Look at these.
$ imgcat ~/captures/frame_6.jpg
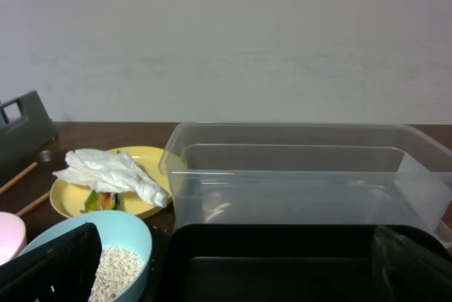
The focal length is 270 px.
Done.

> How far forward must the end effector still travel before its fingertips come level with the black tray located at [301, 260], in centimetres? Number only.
14.5
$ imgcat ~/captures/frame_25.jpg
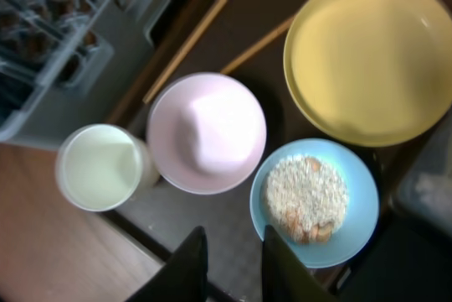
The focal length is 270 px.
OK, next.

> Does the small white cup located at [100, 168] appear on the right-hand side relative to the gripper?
No
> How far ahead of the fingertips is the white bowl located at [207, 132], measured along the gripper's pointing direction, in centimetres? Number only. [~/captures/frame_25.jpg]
22.5
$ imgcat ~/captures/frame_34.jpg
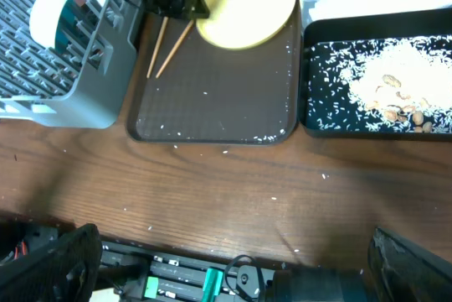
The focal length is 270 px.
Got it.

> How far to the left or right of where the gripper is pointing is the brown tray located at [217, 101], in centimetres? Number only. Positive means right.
-2.6
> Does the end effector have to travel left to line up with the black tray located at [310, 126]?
No
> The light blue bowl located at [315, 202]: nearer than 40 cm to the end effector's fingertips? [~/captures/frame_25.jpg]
Yes
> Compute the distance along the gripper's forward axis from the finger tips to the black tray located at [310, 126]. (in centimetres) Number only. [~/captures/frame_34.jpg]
30.4
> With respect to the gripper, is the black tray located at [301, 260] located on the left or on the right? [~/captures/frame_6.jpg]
right
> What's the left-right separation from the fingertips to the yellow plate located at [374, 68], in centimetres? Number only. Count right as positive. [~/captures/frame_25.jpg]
+16.2
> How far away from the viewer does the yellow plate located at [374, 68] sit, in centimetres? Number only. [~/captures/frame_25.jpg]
30.7
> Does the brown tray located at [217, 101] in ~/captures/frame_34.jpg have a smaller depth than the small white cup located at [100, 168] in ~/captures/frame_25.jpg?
No
